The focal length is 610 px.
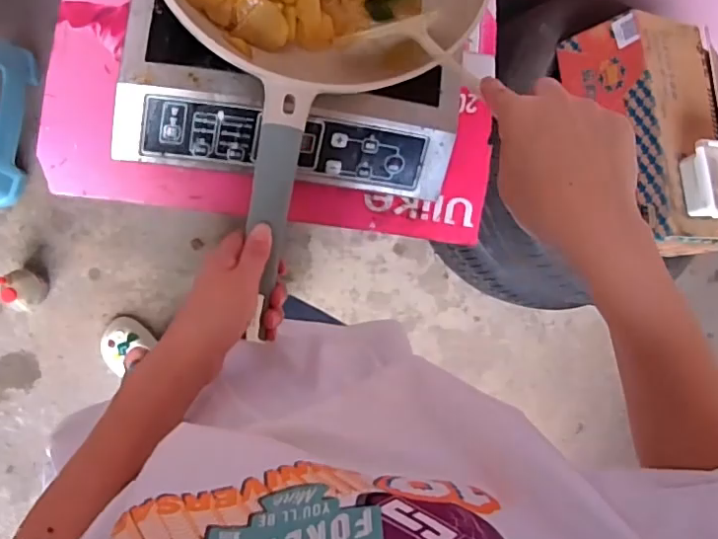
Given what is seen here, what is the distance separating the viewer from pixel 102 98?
619 mm

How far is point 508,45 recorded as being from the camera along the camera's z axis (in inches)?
41.27

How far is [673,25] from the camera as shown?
92.3 cm

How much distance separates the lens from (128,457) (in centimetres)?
34.3

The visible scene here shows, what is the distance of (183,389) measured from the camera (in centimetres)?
38.8

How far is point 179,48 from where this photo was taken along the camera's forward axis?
54.2 cm

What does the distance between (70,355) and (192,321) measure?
1.051 m

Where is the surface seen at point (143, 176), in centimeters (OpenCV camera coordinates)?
(-23.5, -10.3, 63.3)

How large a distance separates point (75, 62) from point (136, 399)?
427 millimetres

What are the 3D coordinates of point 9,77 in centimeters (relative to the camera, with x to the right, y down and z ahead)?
(-68.1, -39.1, 101.9)

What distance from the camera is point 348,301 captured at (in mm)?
1483

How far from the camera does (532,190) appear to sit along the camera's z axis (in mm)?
318

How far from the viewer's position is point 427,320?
5.033ft

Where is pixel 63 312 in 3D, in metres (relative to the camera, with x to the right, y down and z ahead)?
(-0.668, 0.096, 1.264)
